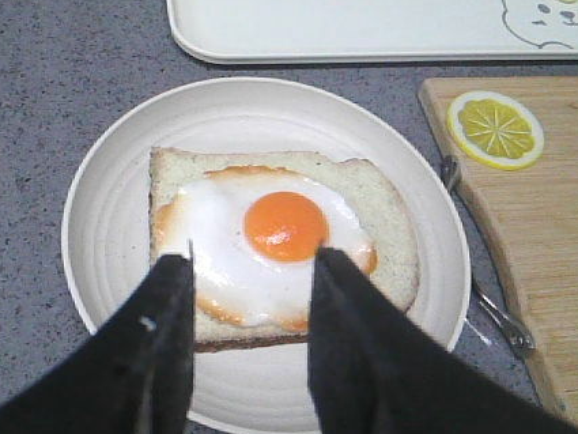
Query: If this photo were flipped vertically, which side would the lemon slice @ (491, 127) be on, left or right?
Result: right
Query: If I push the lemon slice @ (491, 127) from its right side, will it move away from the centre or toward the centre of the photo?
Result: toward the centre
